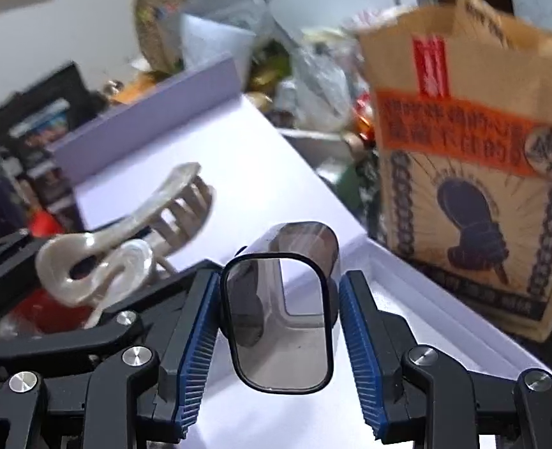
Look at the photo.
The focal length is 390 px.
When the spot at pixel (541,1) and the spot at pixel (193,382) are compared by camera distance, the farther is the spot at pixel (541,1).
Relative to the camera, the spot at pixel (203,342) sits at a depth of 9.8 cm.
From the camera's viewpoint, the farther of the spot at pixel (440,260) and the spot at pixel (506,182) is the spot at pixel (440,260).
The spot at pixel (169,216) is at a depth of 17.6 cm.
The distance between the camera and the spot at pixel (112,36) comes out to 70.4 cm.
